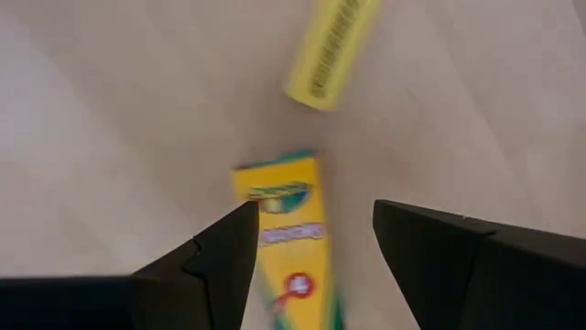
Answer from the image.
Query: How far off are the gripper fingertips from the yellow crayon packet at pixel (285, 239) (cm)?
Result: 3.0
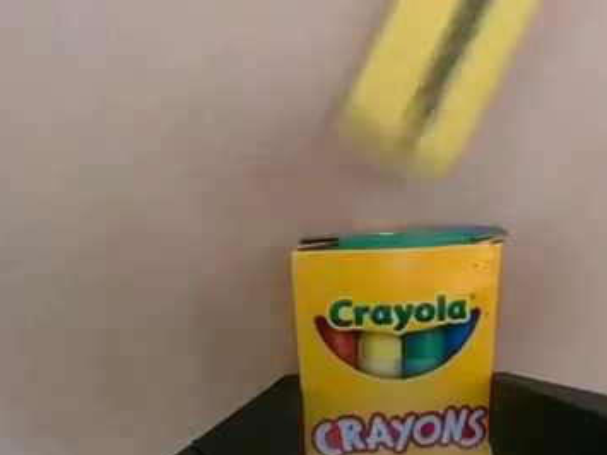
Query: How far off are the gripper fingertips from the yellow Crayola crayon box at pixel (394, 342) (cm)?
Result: 1.8
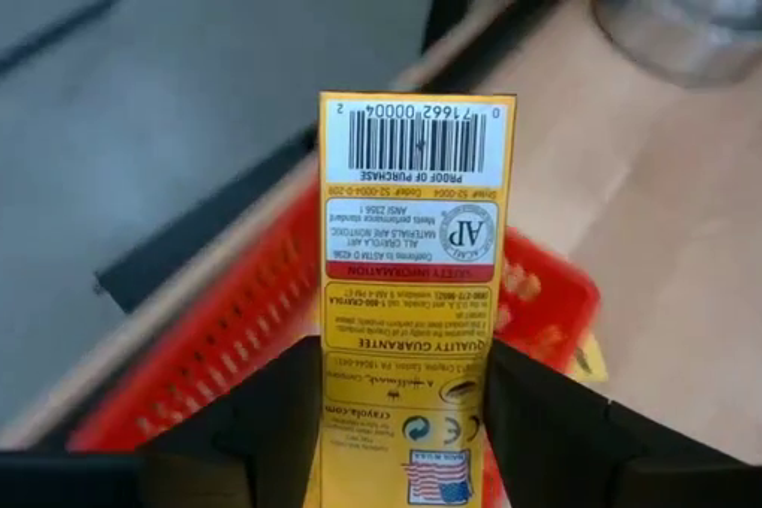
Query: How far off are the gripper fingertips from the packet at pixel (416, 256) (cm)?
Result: 2.8
